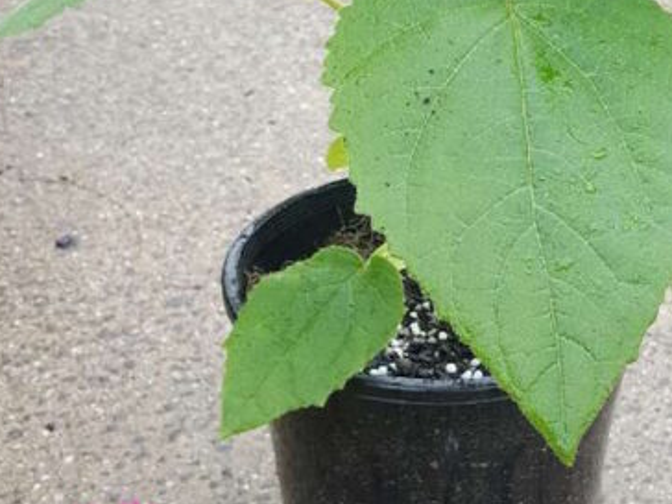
By my estimate, point column 656, row 122 is 899 mm from the camera.
The distance from the camera to point column 399, row 133 is 889 mm.
Of the black nursery pot at pixel column 421, row 495 and the large green leaf at pixel column 525, row 161, the one with the larger depth is the black nursery pot.
The camera depth at the plastic pot rim at pixel column 359, row 381 is 1039 mm.
Of point column 71, row 205 and point column 504, row 17, the lower depth value goes to point column 504, row 17.
